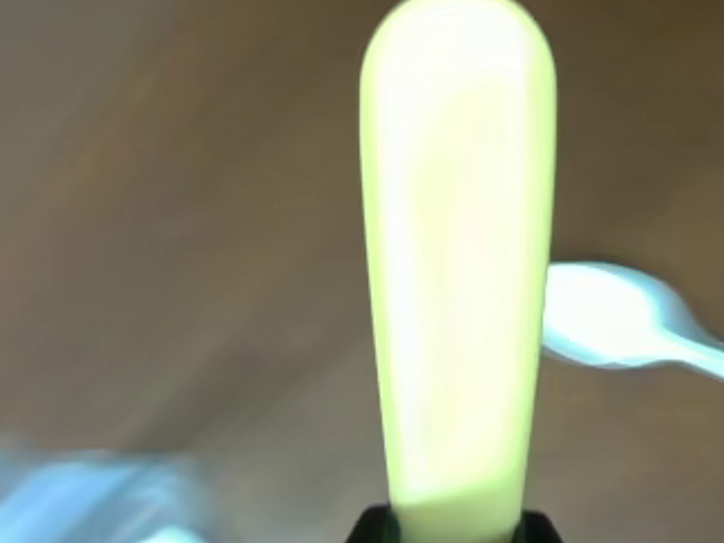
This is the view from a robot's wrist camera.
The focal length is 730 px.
The spot at (327, 103) — depth?
=> ~38.7 cm.
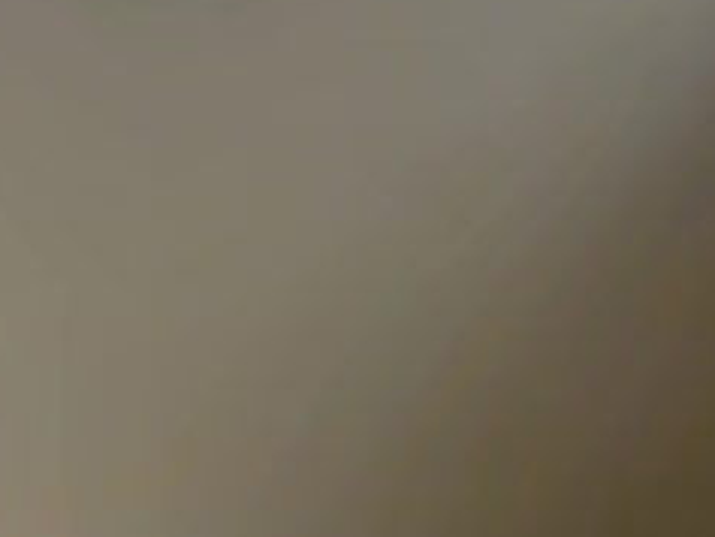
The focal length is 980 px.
The spot at (1, 411) — depth?
=> ~64.4 cm.
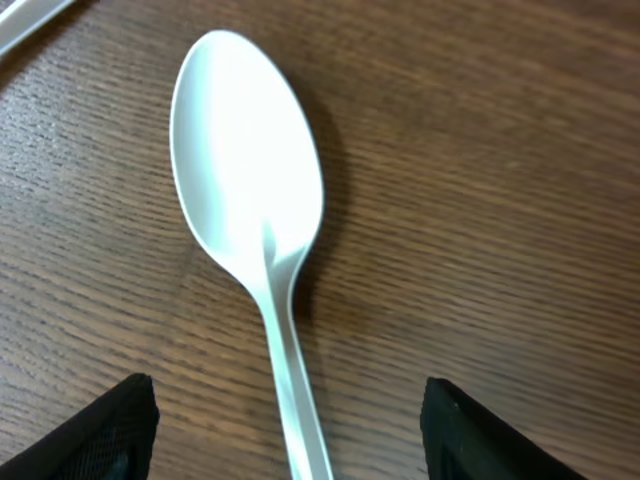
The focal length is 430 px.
The spot at (335, 298) — depth?
=> ~12.3 cm.
